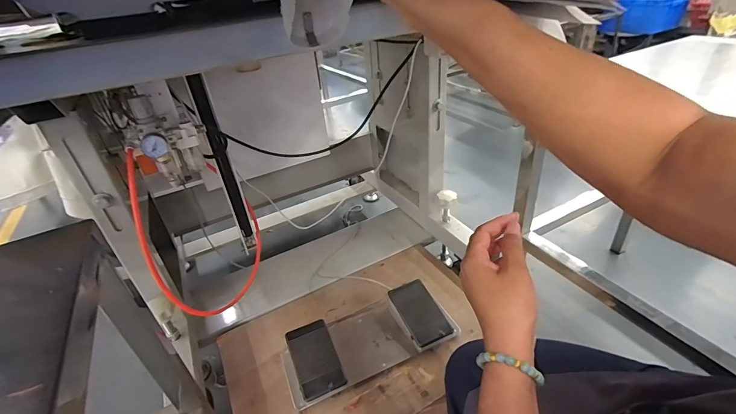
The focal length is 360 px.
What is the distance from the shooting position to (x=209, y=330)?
88.2 cm

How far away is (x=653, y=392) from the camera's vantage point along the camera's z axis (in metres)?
0.400

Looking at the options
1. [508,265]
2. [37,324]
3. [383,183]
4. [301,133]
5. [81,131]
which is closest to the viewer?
[37,324]

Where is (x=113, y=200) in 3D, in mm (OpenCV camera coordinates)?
(-462, -12, 647)

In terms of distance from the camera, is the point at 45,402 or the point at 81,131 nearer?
the point at 45,402

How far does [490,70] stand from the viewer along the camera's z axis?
28.9 centimetres

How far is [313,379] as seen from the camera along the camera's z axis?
2.272 ft

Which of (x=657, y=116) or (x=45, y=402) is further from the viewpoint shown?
(x=657, y=116)

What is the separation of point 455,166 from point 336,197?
22.09 inches

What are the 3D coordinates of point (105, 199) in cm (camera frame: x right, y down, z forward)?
(-46.6, -1.3, 63.2)

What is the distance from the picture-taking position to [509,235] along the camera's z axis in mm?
351

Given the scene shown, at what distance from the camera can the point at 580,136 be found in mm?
283

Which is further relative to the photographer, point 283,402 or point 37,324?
point 283,402

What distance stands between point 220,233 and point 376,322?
58.4cm

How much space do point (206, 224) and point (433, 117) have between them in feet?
2.397

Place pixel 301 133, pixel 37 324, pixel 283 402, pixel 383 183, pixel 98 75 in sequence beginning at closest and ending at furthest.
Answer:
pixel 37 324 < pixel 98 75 < pixel 283 402 < pixel 301 133 < pixel 383 183

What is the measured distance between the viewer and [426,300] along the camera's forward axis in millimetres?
816

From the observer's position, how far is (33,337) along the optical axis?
0.239 m

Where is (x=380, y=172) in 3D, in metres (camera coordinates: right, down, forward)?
(0.045, -0.125, 1.308)

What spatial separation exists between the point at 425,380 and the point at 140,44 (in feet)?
2.406

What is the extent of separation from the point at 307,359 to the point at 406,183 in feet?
2.363

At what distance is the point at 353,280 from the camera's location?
914 mm

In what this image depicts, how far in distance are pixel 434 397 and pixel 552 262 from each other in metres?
0.355
